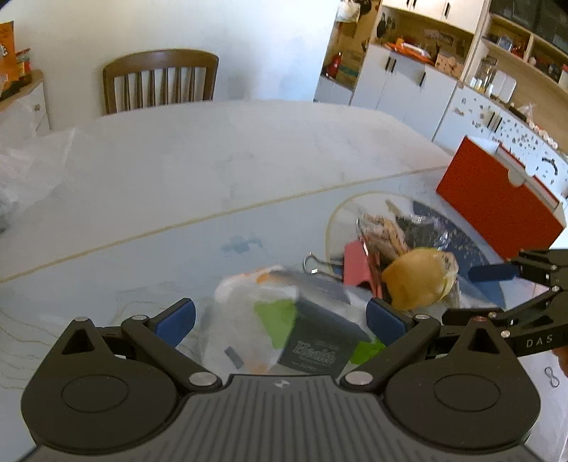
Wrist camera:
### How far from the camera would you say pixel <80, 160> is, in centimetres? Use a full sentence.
Pixel <80, 160> has a depth from the camera of 25.7 cm.

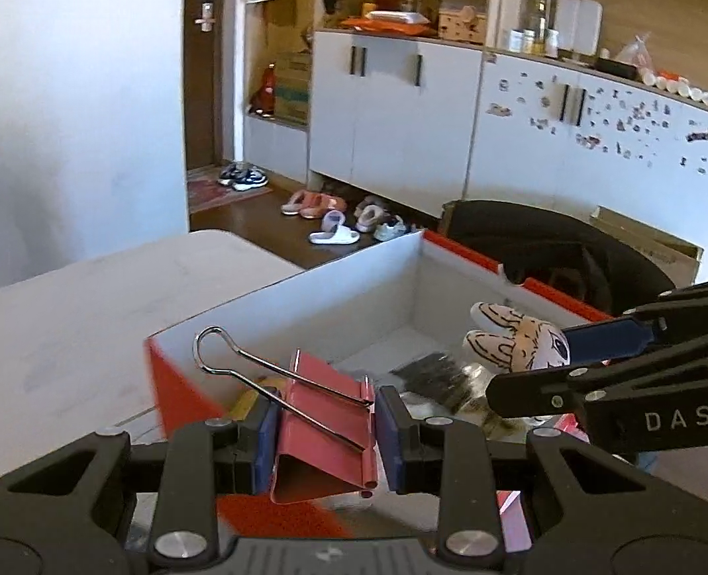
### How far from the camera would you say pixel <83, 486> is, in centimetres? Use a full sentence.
Pixel <83, 486> has a depth from the camera of 6.9 cm.

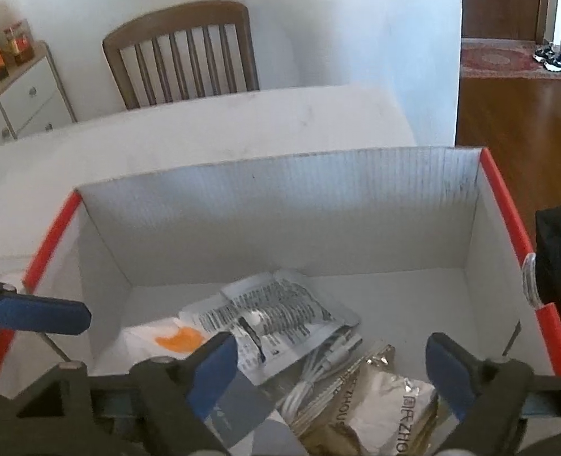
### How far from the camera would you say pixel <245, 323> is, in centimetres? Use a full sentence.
Pixel <245, 323> has a depth from the camera of 24.5 cm.

